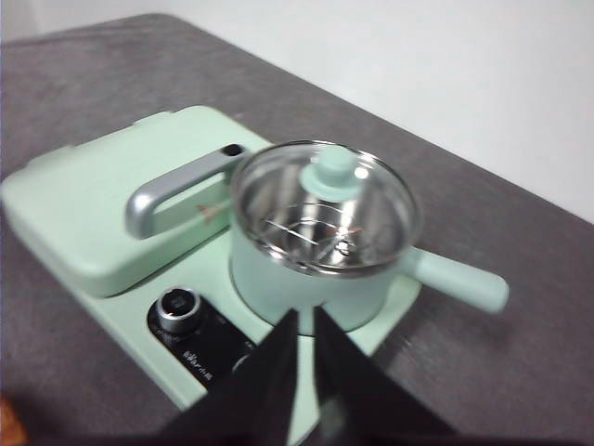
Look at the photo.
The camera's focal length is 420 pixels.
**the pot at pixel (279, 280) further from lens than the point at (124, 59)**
no

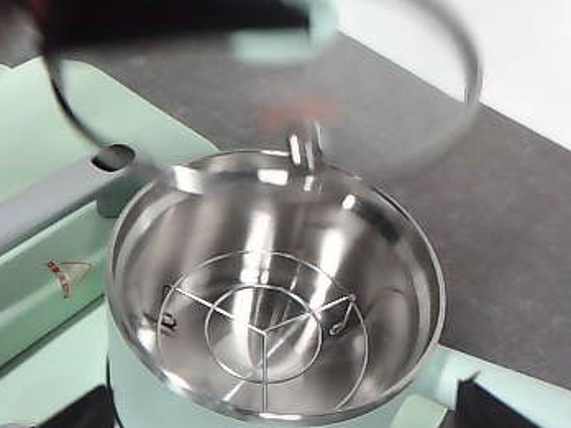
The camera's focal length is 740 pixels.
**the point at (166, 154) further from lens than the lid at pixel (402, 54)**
no

